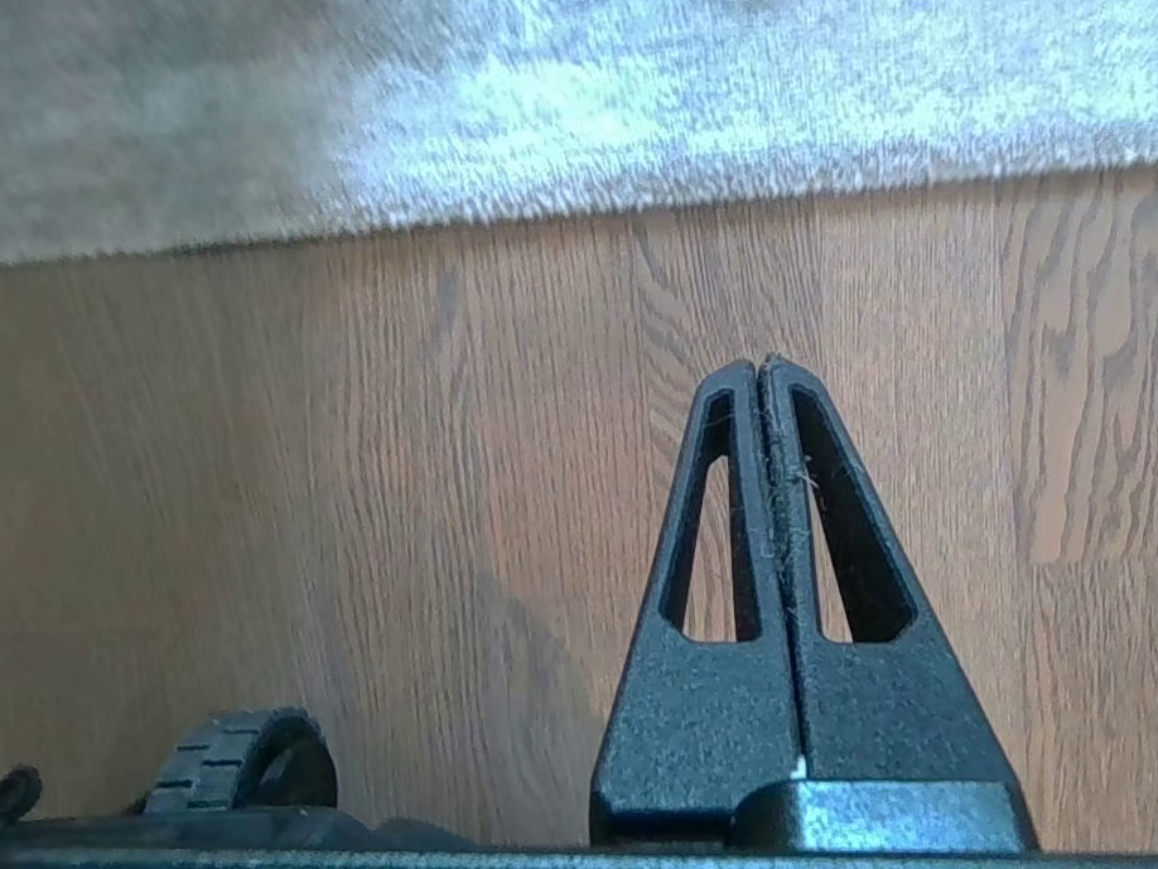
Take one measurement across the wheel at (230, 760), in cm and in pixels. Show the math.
True size ≈ 10.4 cm
Opposite edges: (165, 763), (330, 756)
Size in pixels = √((330 - 165)² + (763 - 756)²) = 165 px
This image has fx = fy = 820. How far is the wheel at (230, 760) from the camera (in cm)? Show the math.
Depth = focal length · true size / size in pixels = 820 · 10.4 / 165 = 51.7 cm
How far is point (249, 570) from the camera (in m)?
0.597
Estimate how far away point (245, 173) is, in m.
0.569
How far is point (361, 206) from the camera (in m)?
0.567
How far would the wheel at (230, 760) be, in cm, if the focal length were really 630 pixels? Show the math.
Depth = focal length · true size / size in pixels = 630 · 10.4 / 165 = 39.7 cm
